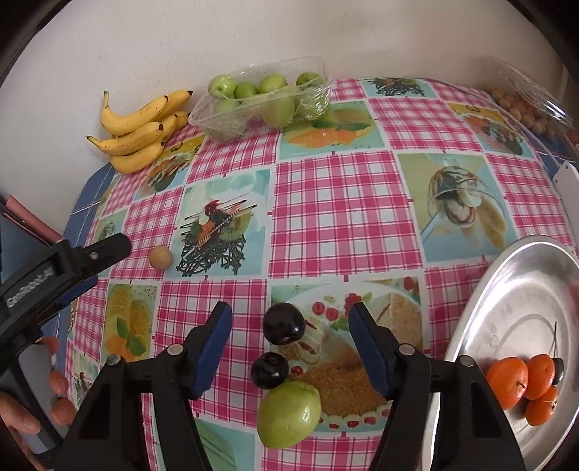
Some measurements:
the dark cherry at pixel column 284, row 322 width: 1 inch
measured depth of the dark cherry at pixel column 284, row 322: 5 inches
